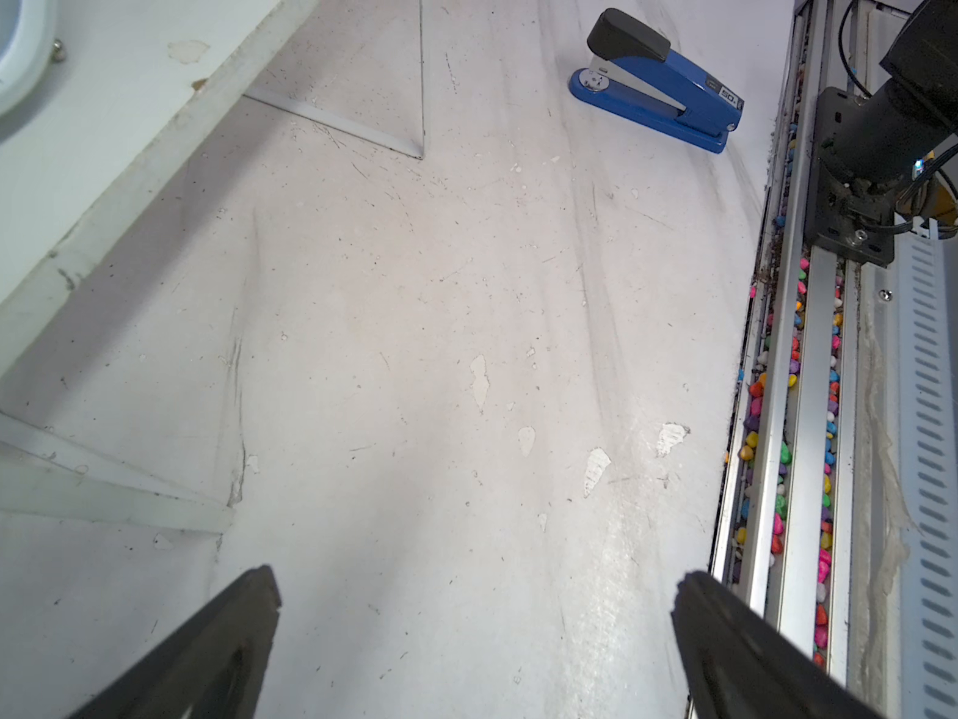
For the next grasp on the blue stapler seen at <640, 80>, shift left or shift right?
right
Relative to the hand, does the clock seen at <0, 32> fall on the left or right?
left
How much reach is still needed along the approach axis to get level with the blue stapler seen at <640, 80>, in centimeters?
37.2 cm
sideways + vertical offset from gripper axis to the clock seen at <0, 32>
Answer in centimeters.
11.8 cm to the left, then 11.0 cm up
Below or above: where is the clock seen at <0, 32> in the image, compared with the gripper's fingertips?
above
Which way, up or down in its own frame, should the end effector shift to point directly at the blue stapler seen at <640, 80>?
up
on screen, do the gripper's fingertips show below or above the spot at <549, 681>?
above
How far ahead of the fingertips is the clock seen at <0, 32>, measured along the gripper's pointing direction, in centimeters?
6.2 cm
